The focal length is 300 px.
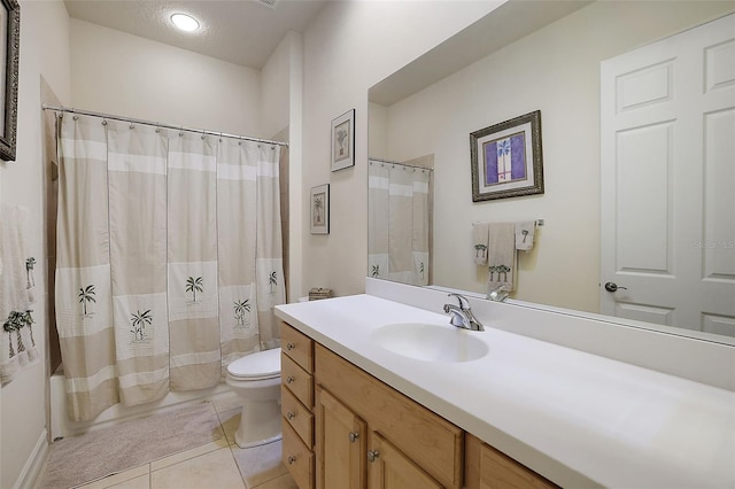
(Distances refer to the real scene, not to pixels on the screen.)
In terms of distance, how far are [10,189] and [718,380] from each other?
8.12 feet

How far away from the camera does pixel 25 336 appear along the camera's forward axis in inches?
49.0

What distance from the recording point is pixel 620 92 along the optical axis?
82cm

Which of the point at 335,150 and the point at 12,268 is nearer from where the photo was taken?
the point at 12,268

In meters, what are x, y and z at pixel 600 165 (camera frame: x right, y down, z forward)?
(0.66, -0.22, 0.86)

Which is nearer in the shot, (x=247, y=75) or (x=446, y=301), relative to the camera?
(x=446, y=301)

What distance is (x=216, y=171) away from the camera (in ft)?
7.36

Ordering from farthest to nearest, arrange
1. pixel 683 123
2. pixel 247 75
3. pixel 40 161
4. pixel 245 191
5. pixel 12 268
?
pixel 247 75 > pixel 245 191 > pixel 40 161 > pixel 12 268 > pixel 683 123

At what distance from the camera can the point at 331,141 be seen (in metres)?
2.05

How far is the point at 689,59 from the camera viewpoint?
0.71m

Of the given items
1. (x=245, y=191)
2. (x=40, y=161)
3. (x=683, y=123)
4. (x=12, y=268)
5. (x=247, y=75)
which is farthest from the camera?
(x=247, y=75)

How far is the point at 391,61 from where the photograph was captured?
156 centimetres

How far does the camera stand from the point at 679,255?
74 cm

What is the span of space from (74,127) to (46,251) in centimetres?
75

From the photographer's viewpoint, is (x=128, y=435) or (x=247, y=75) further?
(x=247, y=75)

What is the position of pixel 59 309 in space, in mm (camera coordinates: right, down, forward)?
(-1785, 376, 1751)

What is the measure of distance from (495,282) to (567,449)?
0.68 meters

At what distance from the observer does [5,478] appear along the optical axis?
1213 mm

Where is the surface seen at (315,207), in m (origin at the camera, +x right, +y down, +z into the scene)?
(-0.39, -0.28, 2.27)

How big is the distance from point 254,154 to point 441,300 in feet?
6.14

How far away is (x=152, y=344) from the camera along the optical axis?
6.64 feet

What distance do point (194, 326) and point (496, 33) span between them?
7.94 feet

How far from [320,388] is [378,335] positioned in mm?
283
